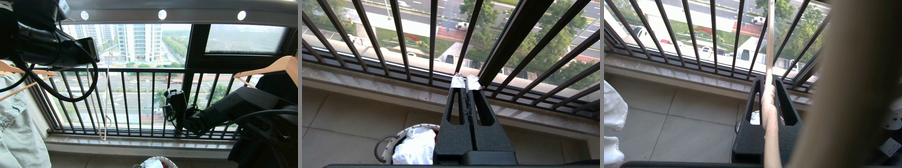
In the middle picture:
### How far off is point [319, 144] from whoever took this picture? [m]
0.792 m.

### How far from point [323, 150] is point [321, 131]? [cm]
10.4 cm.

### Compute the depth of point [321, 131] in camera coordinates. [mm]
815 mm.

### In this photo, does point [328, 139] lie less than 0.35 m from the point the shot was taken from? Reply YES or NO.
NO.

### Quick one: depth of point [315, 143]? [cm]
79.2 cm.

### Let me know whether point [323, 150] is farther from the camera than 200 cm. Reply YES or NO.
NO.

